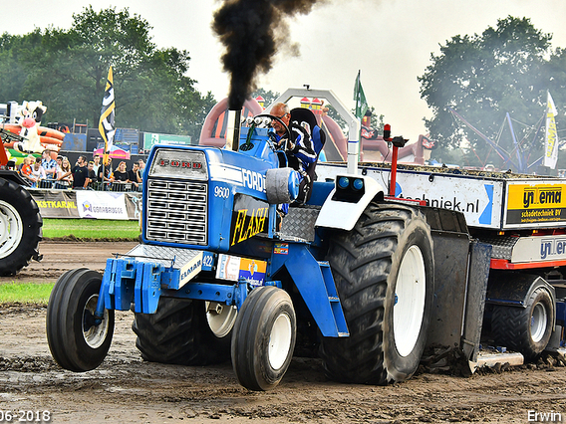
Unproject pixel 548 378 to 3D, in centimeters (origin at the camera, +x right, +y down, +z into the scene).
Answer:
(263, 165, 753)

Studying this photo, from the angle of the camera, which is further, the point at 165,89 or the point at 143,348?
the point at 165,89

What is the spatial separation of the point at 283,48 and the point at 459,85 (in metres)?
70.2

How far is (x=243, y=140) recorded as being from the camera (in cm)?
630

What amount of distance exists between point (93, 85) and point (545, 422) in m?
63.6

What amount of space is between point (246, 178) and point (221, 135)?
2808cm

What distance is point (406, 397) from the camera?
5.95 meters

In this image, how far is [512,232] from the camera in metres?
8.53

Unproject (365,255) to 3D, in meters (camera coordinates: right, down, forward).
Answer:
(0.67, 0.35, 6.17)

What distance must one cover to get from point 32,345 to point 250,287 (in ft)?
9.03

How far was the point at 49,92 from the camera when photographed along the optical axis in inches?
2560

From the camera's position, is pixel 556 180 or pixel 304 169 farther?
pixel 556 180

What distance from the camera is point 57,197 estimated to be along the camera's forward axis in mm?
19859

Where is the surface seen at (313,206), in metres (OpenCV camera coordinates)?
(0.27, -0.05, 6.87)

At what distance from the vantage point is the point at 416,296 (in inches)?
273

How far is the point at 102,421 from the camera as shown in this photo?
15.6ft

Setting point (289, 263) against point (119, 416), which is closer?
point (119, 416)

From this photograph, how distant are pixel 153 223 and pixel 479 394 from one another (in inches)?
120

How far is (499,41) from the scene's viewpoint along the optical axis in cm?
7390

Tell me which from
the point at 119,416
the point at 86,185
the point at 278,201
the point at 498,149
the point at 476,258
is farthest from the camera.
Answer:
the point at 498,149

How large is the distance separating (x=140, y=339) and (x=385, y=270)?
2259 mm

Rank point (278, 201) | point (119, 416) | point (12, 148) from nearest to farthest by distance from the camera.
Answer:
point (119, 416), point (278, 201), point (12, 148)

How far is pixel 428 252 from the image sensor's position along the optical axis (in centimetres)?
690
